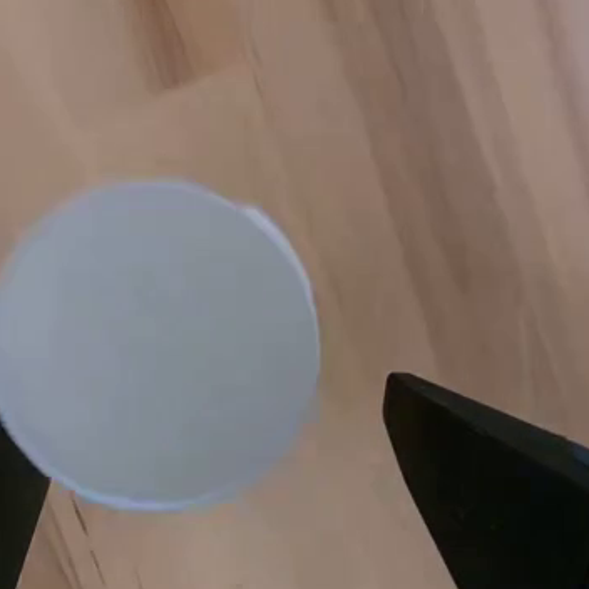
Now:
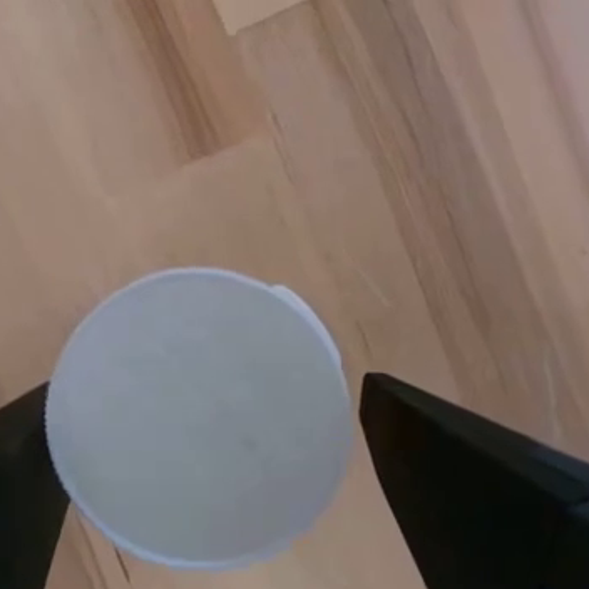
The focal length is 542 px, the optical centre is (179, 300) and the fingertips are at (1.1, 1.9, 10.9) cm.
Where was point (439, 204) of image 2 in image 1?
[423, 152]
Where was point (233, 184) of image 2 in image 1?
[207, 118]
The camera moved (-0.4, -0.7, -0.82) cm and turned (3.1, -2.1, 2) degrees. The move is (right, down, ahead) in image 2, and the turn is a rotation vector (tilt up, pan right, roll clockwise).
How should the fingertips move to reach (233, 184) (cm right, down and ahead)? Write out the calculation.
Match in image 1: (207, 118)
Lens distortion: small
Corrected for the turn = (207, 118) rotated by (-3.1, 2.1, -2) degrees = (221, 149)
Disparity in y = 149 - 184 = -35 px
Pixels from centre = 149 - 300 = -151 px
Depth = (focal length * move down - pixels from centre * move ahead) / disparity = (542 * (-0.7) - (-151) * (-0.82)) / (-35) = (-379.4 - 123.82) / (-35) = -503.22 / (-35) = 14.4 cm
Right of the camera = (x - centre x) * depth / focal length = (233 - 179) * 14.4 / 542 = 1.4 cm
Down from the camera = (y - centre y) * depth / focal length = (184 - 300) * 14.4 / 542 = -3.1 cm
Offset = (right, down, depth) - fingertips = (1.4, -3.1, 14.4) - (1.1, 1.9, 10.9) = (0.3, -5.0, 3.5) cm
Would the fingertips close on that exact spot? no
